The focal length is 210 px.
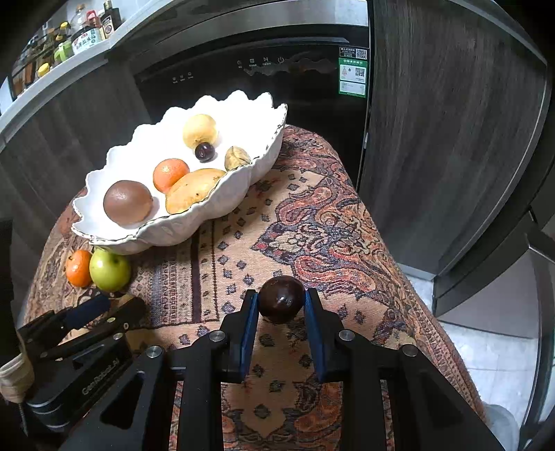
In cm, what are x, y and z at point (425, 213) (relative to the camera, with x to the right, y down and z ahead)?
(32.3, -5.6, 39.3)

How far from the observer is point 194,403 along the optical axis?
4.3 cm

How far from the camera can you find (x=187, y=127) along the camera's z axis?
0.819 ft

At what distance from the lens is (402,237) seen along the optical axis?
48.4cm

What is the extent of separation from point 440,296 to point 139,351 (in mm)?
735

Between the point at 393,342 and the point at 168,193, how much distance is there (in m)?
0.243

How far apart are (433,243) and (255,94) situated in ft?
1.752

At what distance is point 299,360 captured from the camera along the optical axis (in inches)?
4.93

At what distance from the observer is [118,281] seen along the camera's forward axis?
0.157 m

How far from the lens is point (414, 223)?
1.414 ft

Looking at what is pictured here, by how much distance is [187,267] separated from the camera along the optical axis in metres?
0.181

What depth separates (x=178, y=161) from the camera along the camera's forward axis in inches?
8.24

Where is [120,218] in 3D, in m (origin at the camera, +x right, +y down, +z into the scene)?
(-0.178, -0.023, 0.189)

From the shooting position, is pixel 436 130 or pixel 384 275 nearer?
pixel 384 275

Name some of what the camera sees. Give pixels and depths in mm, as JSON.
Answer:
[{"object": "dark glossy round fruit", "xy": [282, 299], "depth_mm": 109}]

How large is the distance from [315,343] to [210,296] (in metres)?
0.108

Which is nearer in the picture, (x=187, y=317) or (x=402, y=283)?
(x=187, y=317)

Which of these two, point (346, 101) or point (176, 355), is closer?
point (176, 355)
